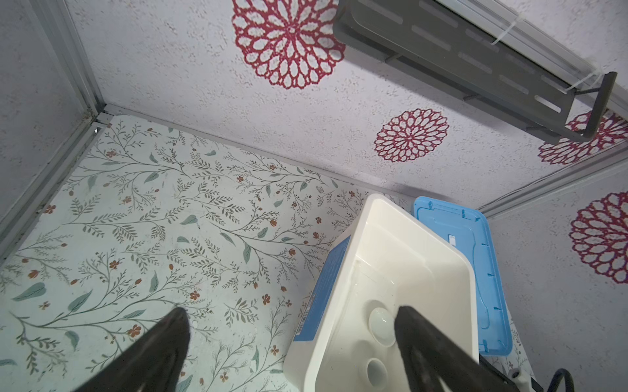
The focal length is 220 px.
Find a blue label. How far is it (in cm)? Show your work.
Pixel: (317, 304)
Edges: (302, 341), (340, 243)
Size in the image = sqrt((340 - 302)^2 + (341 - 243)^2) = 105 px
Actual size: about 17.9 cm
Distance from the camera = focal length * actual size / size in the image = 220 * 17.9 / 105 = 37.5 cm
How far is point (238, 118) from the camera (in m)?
0.541
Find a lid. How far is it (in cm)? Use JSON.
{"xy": [461, 225], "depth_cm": 62.7}
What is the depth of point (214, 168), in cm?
51.8
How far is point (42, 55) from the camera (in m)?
0.385
